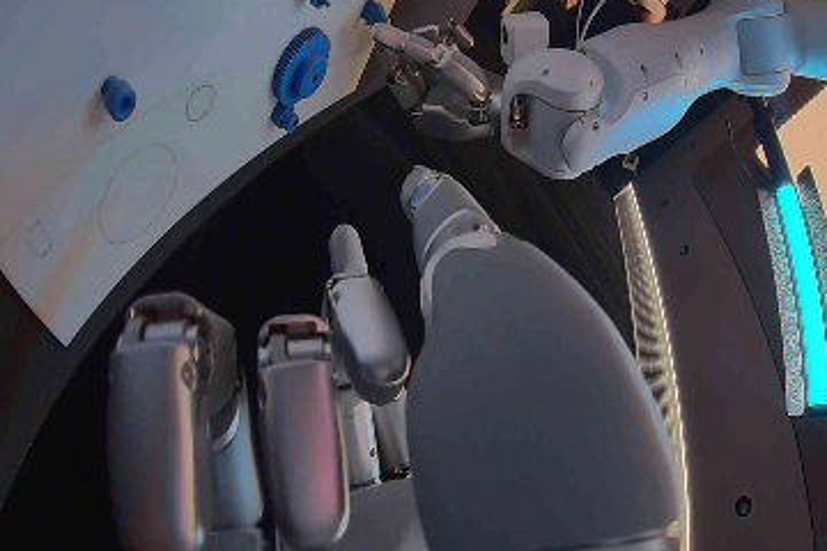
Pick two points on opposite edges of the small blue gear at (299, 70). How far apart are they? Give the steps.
Actual size ≈ 7.6 cm
Edge pixels: (272, 118), (322, 32)
Size in pixels = sqrt((322 - 272)^2 + (118 - 32)^2) = 99 px
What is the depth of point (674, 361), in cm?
127.0
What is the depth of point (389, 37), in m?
0.262
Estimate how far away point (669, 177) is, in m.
1.952
